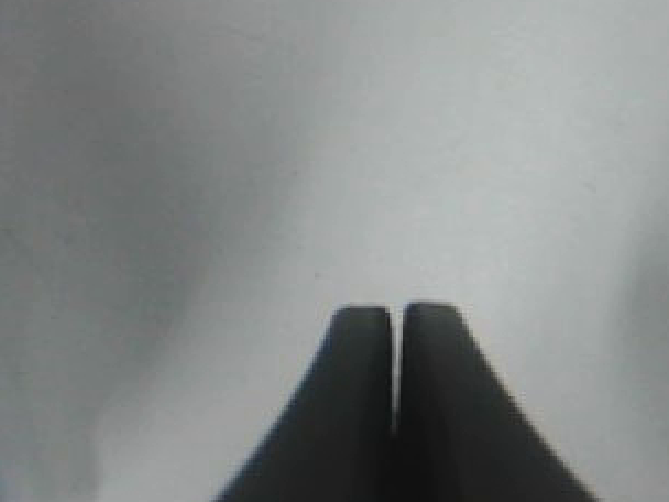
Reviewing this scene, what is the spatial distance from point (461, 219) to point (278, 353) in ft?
0.142

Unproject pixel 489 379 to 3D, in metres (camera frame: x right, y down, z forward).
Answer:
(0.014, 0.012, 0.102)

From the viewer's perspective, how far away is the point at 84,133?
22.4 cm

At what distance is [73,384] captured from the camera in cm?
22.6

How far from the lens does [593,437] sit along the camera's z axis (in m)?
0.186

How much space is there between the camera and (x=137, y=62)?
218mm

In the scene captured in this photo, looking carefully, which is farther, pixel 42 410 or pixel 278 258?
pixel 42 410

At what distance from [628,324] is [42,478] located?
12.0 cm

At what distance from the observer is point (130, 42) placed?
21.9 cm

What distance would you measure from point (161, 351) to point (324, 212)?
0.043 metres

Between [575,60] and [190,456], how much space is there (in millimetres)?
103

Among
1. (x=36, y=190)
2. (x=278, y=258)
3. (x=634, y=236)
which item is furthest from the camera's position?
(x=36, y=190)

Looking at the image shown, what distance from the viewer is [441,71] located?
19.3 cm

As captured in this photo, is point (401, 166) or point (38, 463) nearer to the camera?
point (401, 166)

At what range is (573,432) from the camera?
188 millimetres

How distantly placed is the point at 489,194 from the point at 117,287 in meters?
0.078

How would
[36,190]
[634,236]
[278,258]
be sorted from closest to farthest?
1. [634,236]
2. [278,258]
3. [36,190]

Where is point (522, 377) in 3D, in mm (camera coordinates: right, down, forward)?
(32, 21, 190)

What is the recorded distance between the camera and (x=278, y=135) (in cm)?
20.7

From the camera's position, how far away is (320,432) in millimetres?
92

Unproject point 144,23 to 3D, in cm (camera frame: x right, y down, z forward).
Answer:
(-3.8, -4.5, 21.8)

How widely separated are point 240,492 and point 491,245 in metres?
0.114

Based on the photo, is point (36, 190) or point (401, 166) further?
point (36, 190)
